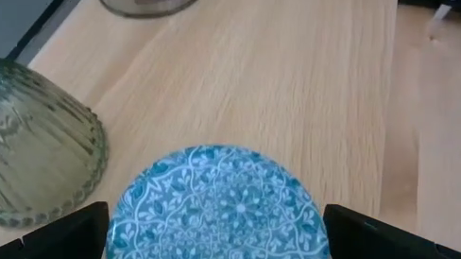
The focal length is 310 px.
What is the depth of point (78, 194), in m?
0.132
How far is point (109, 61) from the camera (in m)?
0.176
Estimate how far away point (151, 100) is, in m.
0.160
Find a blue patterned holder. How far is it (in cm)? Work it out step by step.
Location: (217, 250)
Opposite edges: (107, 238), (326, 236)
Size in pixels = sqrt((326 - 107)**2 + (238 - 236)**2) = 219 px
True size ~ 6.0 cm
Distance = focal length * true size / size in pixels = 310 * 6.0 / 219 = 8.5 cm
